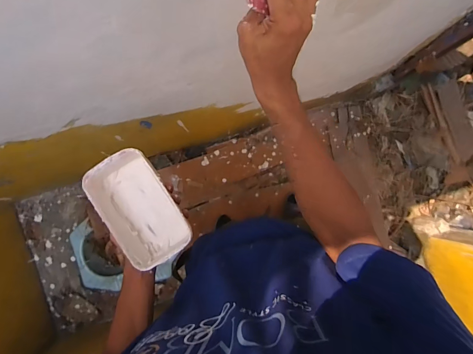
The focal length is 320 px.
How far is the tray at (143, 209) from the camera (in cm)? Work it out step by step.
Edge pixels: (105, 158), (169, 259)
Actual size ≈ 20.6 cm
Size in pixels = √((169 − 105)² + (259 − 158)²) = 120 px
Depth = focal length × actual size / size in pixels = 320 × 20.6 / 120 = 54.9 cm
